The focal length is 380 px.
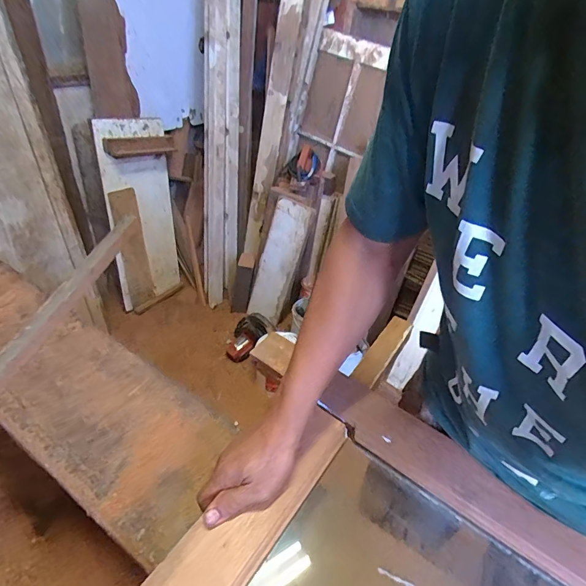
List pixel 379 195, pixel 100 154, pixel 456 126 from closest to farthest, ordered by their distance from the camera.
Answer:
1. pixel 456 126
2. pixel 379 195
3. pixel 100 154

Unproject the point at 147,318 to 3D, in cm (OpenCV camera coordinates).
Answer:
(-73.6, 12.9, 190.8)

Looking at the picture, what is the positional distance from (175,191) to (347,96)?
1001 mm

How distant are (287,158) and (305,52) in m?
0.444

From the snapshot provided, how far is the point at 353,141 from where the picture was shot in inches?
68.96

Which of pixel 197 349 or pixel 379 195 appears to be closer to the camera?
pixel 379 195

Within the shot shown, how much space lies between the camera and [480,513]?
0.457 meters

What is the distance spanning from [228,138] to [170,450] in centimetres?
160.5

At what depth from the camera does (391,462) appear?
0.501 meters

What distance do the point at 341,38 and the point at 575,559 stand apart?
72.62 inches

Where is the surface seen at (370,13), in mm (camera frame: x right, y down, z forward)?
(322, -1159, 1567)

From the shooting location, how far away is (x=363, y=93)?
1.664 m

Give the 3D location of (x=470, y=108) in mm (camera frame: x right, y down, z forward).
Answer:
(115, -119, 245)

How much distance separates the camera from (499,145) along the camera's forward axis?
0.756 feet

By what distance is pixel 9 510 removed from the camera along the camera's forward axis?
2.318 feet

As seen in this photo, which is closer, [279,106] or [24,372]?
[24,372]

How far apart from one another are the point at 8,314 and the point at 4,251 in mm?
756

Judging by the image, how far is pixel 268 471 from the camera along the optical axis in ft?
1.400

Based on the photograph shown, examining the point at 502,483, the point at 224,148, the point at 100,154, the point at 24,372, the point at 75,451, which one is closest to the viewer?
the point at 502,483

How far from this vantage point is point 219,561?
393 mm

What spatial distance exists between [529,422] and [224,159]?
5.805 feet

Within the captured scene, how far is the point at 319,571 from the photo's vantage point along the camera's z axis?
1.689 feet

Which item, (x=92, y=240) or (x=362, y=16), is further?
(x=92, y=240)
